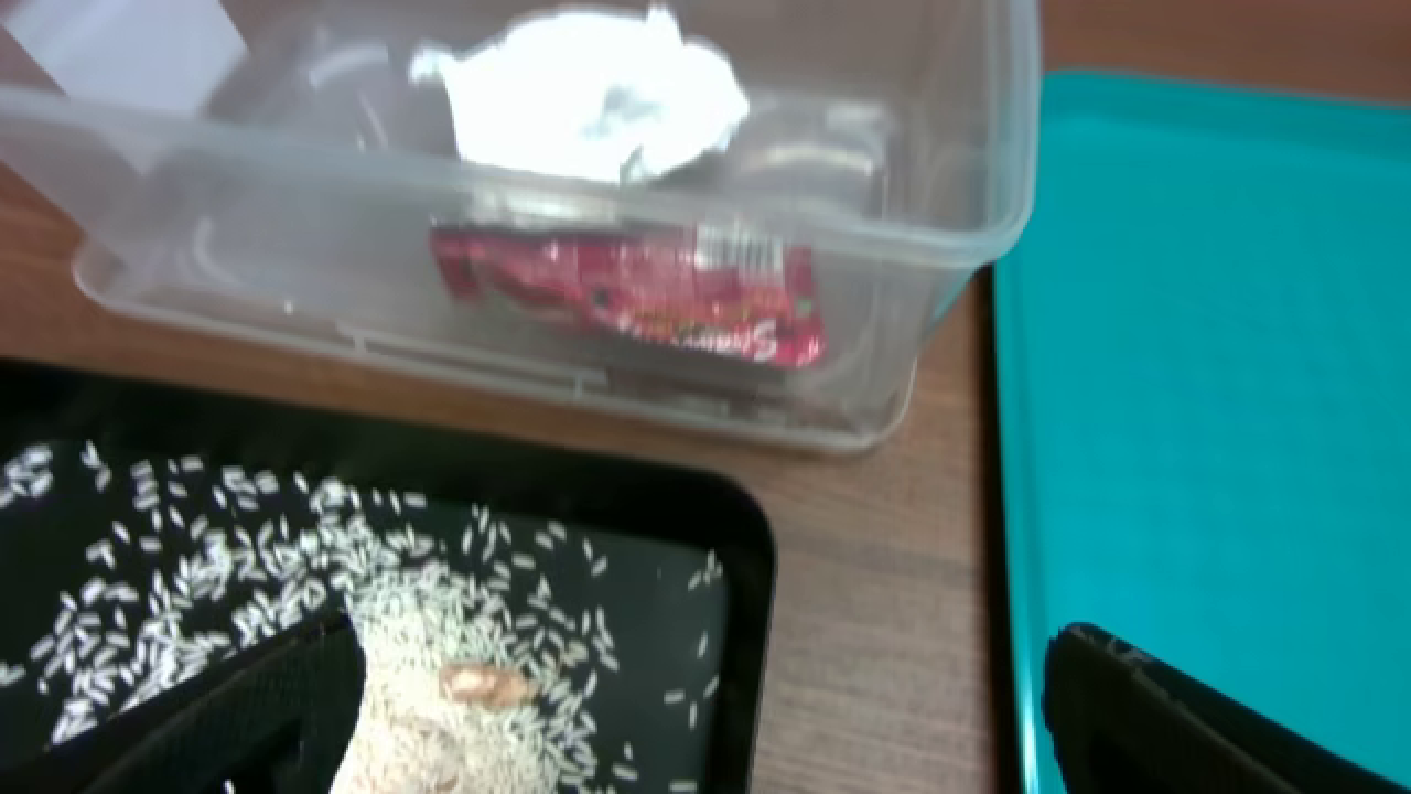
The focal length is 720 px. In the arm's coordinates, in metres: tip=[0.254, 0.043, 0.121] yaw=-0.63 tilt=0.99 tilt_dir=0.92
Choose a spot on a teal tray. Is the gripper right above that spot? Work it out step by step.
Teal tray: pixel (1202, 279)
Spot straight below the gripper: (691, 743)
Error right in the picture ≈ 0.208 m
Error up in the picture ≈ 0.174 m
Picture right, in the arm's axes = (cos(yaw), sin(yaw)) = (cos(-0.63), sin(-0.63)) = (0.808, -0.589)
Picture up, in the arm's axes = (-sin(yaw), cos(yaw)) = (0.589, 0.808)
Move = error right × picture right + error up × picture up = 0.208 × (0.808, -0.589) + 0.174 × (0.589, 0.808) = (0.271, 0.018) m
Goal = tip + move = (0.254, 0.043) + (0.271, 0.018) = (0.525, 0.061) m
Length of the move = √(0.271² + 0.018²) = 0.272 m
Lined up (within 0.02 m)? 0.272 ≥ 0.02, so no
